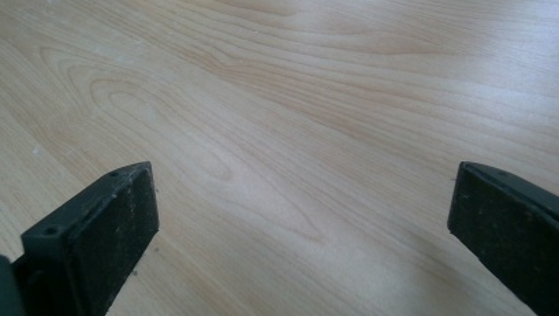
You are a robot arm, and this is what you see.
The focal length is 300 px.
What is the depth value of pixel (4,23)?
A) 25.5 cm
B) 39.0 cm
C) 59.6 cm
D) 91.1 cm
A
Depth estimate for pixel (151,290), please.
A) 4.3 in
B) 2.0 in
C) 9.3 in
A
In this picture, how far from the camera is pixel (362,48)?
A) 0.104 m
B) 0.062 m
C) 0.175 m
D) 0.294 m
C
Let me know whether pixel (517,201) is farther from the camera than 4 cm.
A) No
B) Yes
B
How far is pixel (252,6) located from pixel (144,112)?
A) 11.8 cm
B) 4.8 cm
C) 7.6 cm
A
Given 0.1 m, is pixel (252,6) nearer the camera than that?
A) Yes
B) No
B
